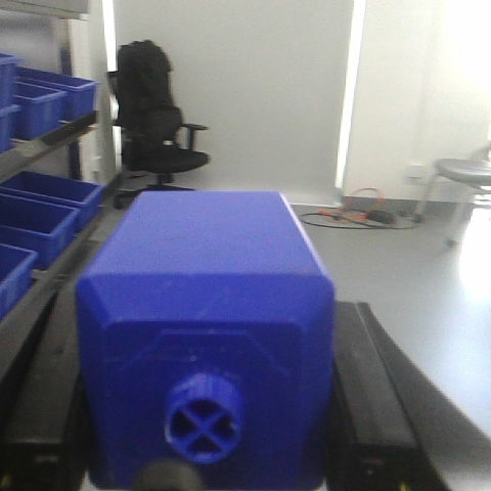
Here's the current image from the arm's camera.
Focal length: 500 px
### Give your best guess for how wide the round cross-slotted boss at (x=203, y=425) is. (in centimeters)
I'd put it at 1.2 centimeters.

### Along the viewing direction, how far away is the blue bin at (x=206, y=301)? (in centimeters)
I'd estimate 8.2 centimeters.

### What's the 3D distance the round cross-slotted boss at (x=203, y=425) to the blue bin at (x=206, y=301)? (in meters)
My estimate is 0.019 meters.

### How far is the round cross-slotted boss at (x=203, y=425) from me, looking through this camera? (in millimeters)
80 millimeters, roughly.

